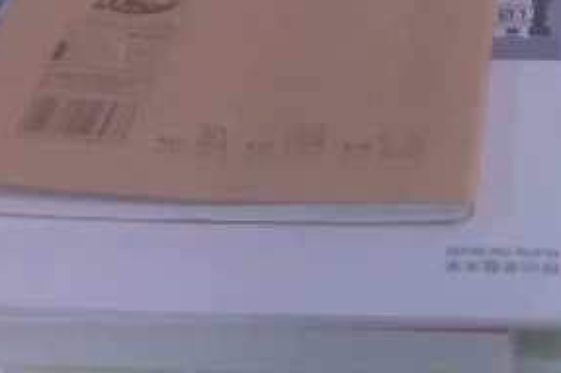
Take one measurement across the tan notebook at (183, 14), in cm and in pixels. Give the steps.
True span ≈ 14.1 cm
Endpoints: (11, 11), (492, 20)
Apparent span = √((492 - 11)² + (20 - 11)²) = 481 px
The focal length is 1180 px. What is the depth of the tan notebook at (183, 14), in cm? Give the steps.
Depth = focal length × true span / apparent span = 1180 × 14.1 / 481 = 34.6 cm
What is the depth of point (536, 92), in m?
0.324
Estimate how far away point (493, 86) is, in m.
0.325
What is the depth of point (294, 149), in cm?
30.2
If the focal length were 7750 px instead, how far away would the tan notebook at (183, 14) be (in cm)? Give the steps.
Depth = focal length × true span / apparent span = 7750 × 14.1 / 481 = 227.2 cm
